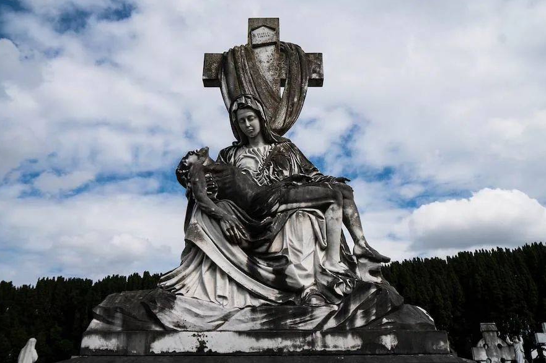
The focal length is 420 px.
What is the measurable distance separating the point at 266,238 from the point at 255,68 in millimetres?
3083

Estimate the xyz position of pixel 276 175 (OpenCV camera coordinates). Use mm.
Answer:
(43, -65, 4926)

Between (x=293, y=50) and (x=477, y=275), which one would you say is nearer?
(x=293, y=50)

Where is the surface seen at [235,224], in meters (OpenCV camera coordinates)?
(-0.35, 0.40, 3.94)

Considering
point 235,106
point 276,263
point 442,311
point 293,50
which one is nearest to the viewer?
point 276,263

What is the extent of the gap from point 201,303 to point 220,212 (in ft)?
2.85

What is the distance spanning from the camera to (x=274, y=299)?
365 centimetres

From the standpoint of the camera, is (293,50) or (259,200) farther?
(293,50)

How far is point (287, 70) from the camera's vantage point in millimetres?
6237

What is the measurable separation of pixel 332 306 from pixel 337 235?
0.81m

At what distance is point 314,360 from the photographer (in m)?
3.06

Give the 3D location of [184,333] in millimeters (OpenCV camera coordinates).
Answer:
(-686, 1183, 3292)

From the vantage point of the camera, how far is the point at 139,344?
3.28 m

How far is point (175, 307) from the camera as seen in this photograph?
11.5 ft

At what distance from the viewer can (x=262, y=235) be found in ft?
13.1

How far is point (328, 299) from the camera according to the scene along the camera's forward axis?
11.8ft

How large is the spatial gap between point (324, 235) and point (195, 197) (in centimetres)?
133

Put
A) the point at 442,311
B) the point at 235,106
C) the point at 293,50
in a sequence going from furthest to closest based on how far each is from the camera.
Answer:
the point at 442,311, the point at 293,50, the point at 235,106

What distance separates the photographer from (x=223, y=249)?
12.9ft

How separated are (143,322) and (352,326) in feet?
5.47

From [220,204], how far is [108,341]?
61.7 inches

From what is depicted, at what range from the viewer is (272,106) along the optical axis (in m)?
5.97

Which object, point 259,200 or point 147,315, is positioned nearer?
point 147,315
